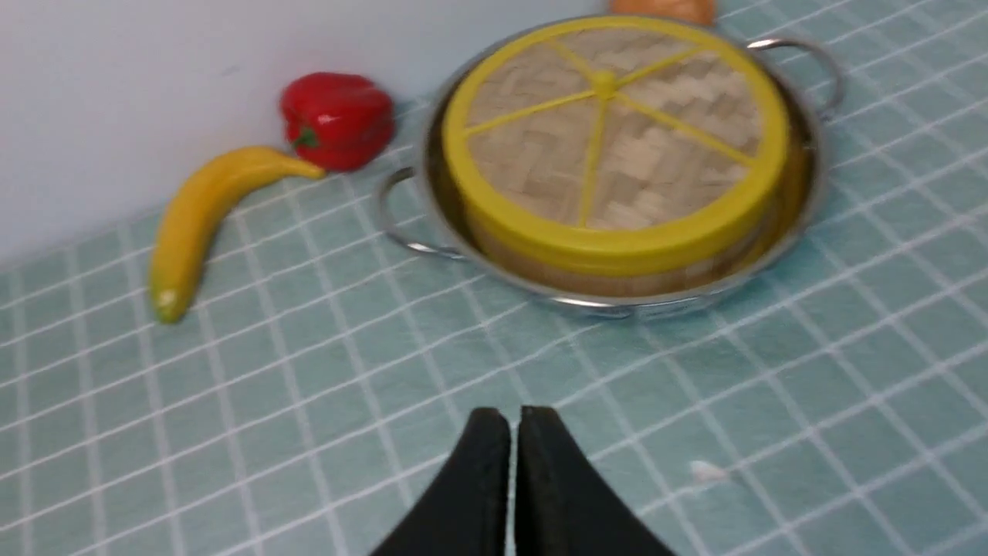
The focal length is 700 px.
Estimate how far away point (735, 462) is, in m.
0.41
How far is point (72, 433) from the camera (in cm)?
49.0
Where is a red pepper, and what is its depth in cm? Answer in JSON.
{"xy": [337, 110], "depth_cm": 54.5}
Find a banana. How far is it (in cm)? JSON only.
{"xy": [248, 168], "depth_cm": 57.8}
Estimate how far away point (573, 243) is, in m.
0.40
